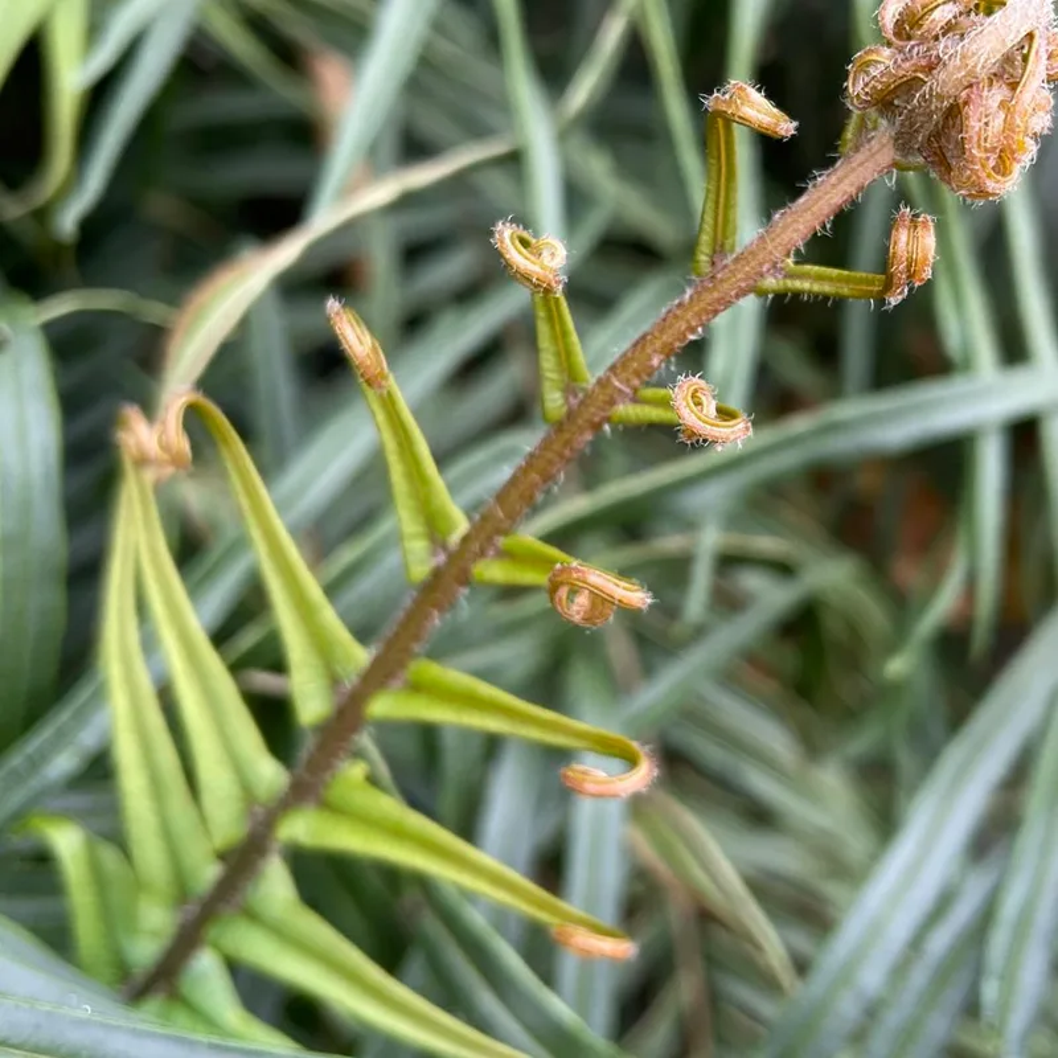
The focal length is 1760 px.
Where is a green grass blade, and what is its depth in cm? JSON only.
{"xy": [989, 438], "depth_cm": 21.1}
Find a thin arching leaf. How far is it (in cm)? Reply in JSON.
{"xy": [201, 689], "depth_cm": 16.6}
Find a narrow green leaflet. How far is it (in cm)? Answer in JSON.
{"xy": [147, 738], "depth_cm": 16.8}
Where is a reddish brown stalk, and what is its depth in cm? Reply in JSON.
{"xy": [516, 508], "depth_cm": 14.1}
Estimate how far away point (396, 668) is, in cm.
15.1
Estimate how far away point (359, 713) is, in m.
0.15
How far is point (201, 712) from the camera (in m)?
0.17
